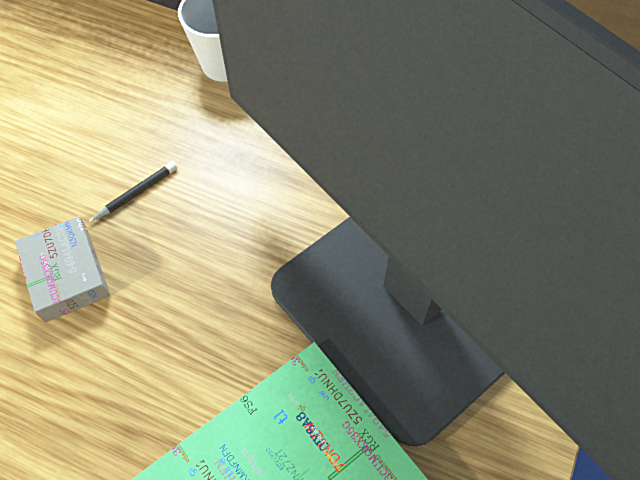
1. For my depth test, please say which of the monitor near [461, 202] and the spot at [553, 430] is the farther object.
The spot at [553, 430].
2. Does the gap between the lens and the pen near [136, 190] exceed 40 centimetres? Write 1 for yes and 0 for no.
1
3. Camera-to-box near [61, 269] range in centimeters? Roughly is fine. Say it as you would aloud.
Sixty-four centimetres.
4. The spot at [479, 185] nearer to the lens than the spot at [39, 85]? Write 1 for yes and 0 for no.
1
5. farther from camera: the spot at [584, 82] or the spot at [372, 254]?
The spot at [372, 254].
